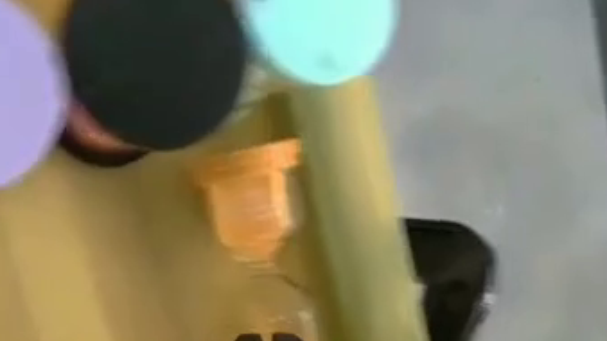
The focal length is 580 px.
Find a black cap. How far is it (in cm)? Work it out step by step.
Position in the image: (151, 33)
Edge pixels: (66, 67), (241, 32)
Size in pixels = √((241 - 66)² + (67 - 32)²) = 178 px
True size ≈ 4.2 cm
Depth = focal length × true size / size in pixels = 580 × 4.2 / 178 = 13.7 cm
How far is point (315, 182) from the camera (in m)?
0.24
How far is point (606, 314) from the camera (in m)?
1.52
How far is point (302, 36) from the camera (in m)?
0.15
